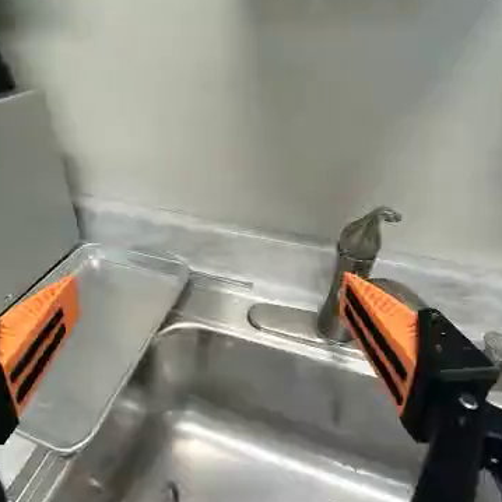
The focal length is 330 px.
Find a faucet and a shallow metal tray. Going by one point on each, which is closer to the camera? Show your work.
Faucet: pixel (360, 235), depth: about 39.1 cm
Shallow metal tray: pixel (130, 290), depth: about 56.5 cm
Depths: 39.1 < 56.5
Closer to the camera: faucet
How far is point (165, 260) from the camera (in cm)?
60.2
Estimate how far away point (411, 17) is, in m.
0.369
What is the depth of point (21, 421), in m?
0.383
